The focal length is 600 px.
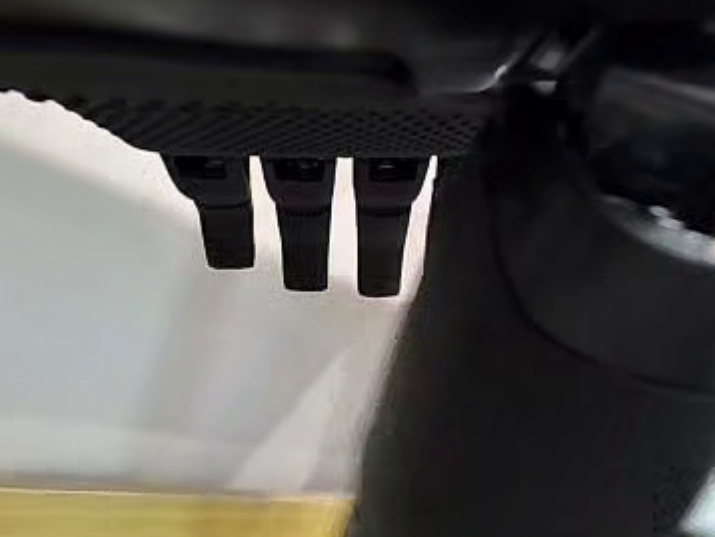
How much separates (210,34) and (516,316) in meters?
0.041

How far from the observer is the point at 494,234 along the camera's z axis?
62 millimetres

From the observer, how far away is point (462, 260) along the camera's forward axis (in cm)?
6.5

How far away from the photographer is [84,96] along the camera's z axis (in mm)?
68

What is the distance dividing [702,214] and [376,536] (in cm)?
5.8

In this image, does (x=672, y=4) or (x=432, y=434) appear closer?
(x=672, y=4)

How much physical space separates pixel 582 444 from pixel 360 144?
4.4cm

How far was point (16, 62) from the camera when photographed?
0.204ft

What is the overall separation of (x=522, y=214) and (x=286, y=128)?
0.109ft

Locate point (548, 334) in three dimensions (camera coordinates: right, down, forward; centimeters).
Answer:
(1.9, 0.7, 6.0)

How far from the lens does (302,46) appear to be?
57 mm

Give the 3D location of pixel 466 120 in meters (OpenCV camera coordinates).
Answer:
(0.012, -0.017, 0.068)

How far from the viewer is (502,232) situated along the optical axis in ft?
0.201

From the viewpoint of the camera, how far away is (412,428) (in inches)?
2.92

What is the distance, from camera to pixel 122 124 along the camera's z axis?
0.077 metres

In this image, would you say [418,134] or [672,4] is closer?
[672,4]

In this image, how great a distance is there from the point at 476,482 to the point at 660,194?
1.49 inches

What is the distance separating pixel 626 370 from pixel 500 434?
0.052 feet

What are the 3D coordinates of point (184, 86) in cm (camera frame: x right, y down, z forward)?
(-1.9, -1.9, 6.5)

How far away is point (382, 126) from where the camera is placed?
73 mm
